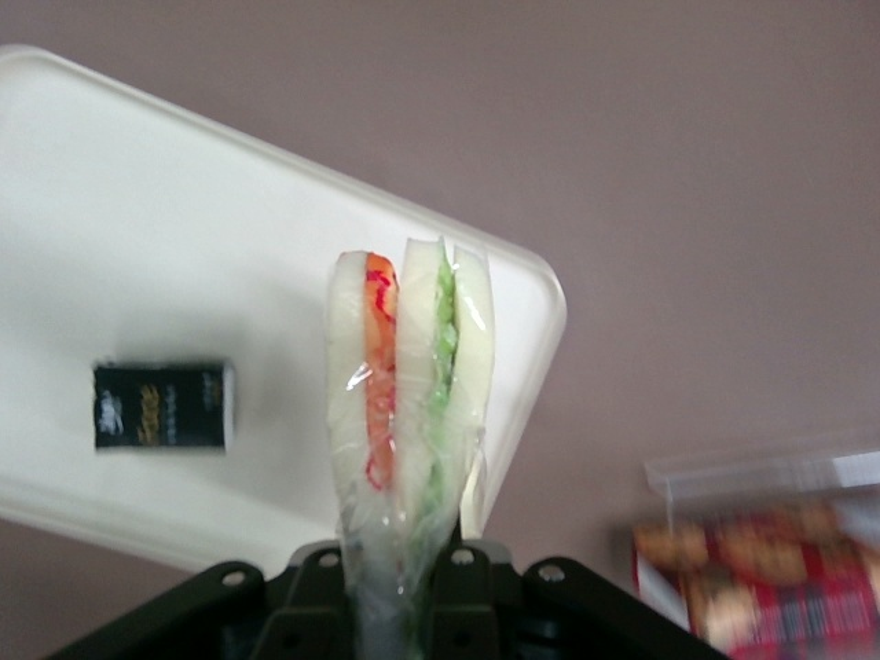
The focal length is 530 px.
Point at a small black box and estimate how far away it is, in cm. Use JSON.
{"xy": [162, 404], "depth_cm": 31.3}
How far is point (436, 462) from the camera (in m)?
0.13
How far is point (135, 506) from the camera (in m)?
0.34
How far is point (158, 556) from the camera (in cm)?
34.7
